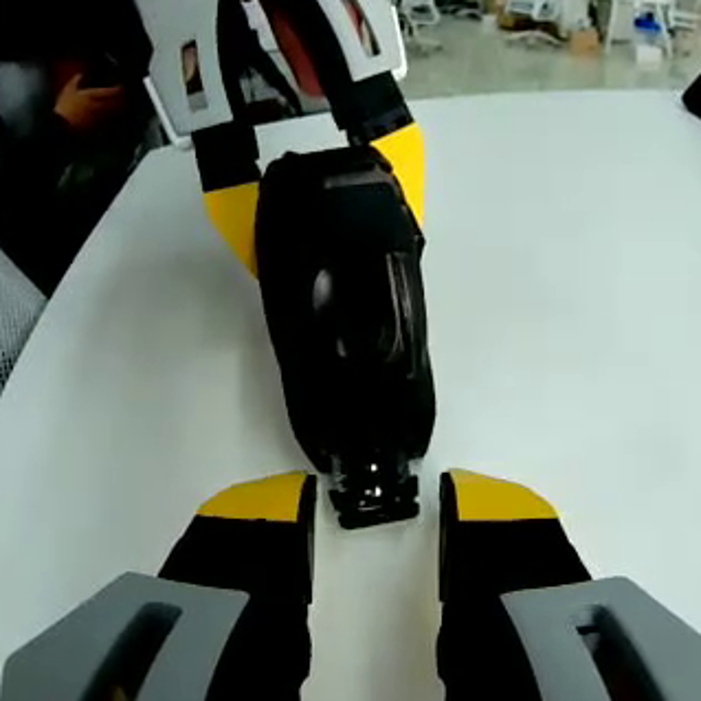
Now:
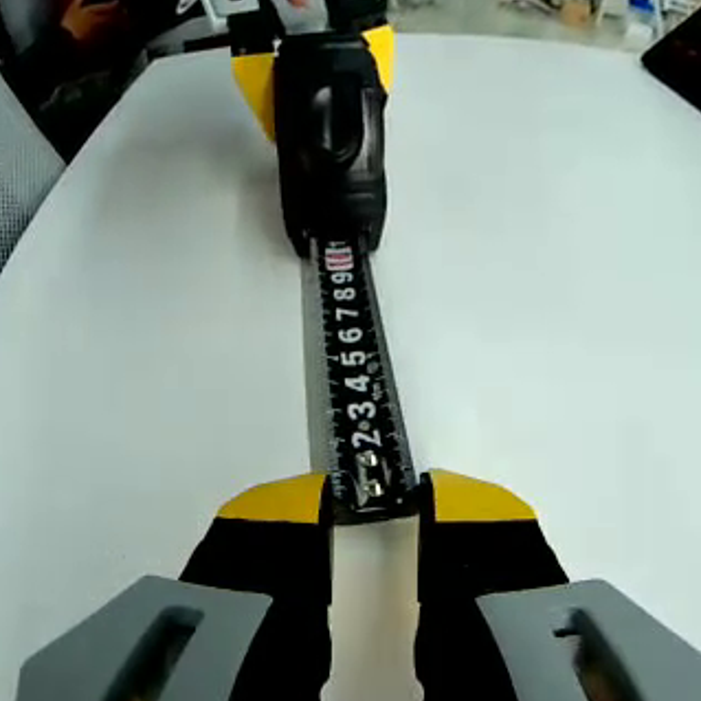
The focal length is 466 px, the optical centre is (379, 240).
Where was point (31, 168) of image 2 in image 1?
[9, 308]
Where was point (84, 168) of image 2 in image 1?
[67, 305]
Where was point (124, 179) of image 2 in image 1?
[109, 324]
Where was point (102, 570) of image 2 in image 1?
out of view
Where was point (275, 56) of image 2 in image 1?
[261, 189]
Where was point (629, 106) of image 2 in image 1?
[683, 164]
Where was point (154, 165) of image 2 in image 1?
[144, 306]
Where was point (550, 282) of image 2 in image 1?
[639, 451]
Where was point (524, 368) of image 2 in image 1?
hidden
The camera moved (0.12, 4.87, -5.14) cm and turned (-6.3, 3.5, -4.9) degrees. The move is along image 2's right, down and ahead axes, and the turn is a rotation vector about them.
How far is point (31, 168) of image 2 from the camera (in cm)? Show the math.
In image 1: (9, 308)
Lens distortion: too large to triangulate
Estimated depth ≈ 26.1 cm
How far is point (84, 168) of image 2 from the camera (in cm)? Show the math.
In image 1: (67, 305)
Lens distortion: too large to triangulate
Estimated depth ≈ 28.0 cm
